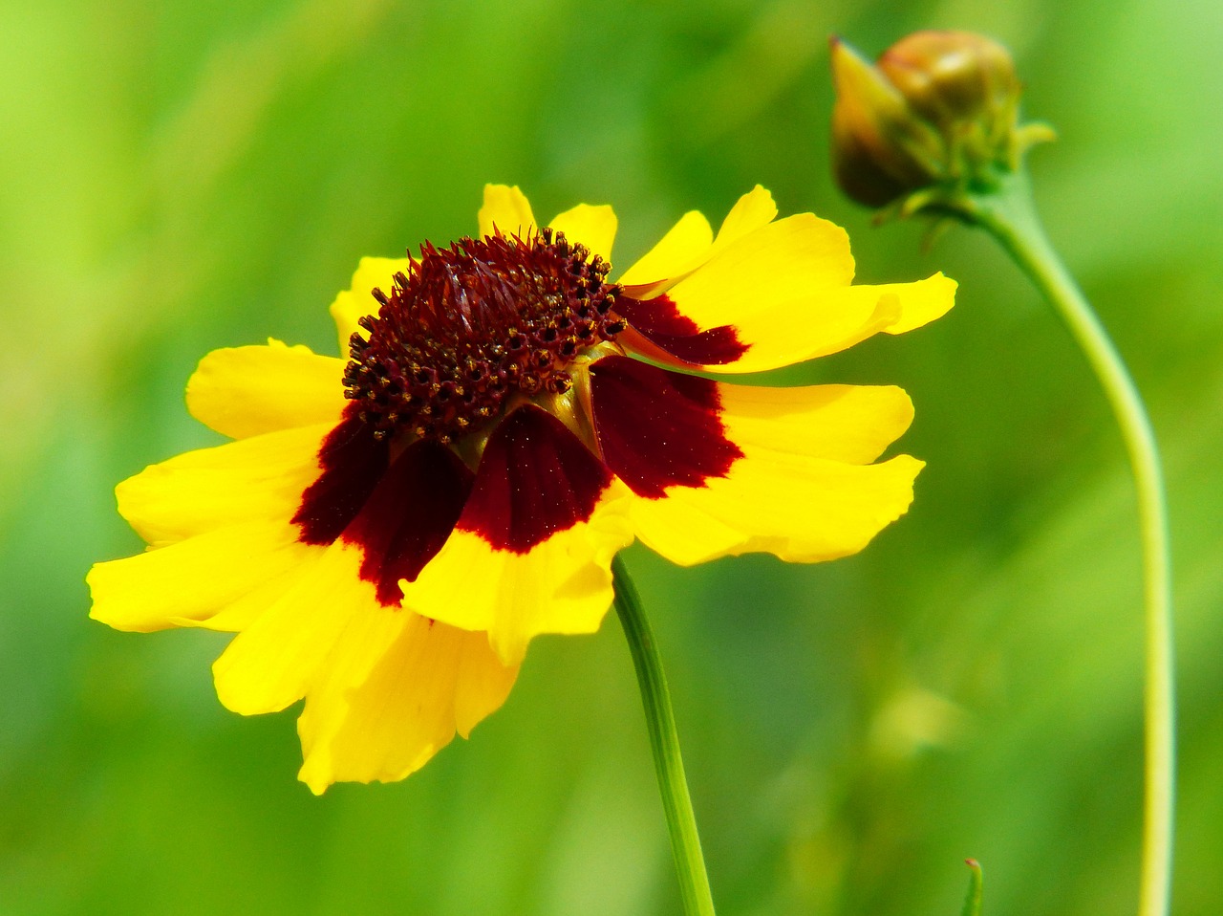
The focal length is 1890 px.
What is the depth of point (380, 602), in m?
0.058
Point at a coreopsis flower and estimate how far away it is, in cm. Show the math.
Position in the image: (510, 462)
Opposite edges: (107, 621), (944, 278)
Size in the image = √((944 - 107)² + (621 - 278)²) = 905 px
Physical size ≈ 2.9 cm
Depth = focal length · physical size / size in the image = 1890 · 2.9 / 905 = 6.1 cm
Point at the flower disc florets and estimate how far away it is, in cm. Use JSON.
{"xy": [479, 331], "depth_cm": 6.2}
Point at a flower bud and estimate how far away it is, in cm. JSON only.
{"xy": [927, 116], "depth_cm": 7.5}
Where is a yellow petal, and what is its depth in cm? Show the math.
Position in the image: (787, 300)
Opposite edges: (627, 315), (954, 283)
Size in the image = √((954 - 627)² + (315 - 283)²) = 329 px
Physical size ≈ 1.1 cm
Depth = focal length · physical size / size in the image = 1890 · 1.1 / 329 = 6.3 cm
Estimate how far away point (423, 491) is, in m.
0.061
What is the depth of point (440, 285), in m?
0.062
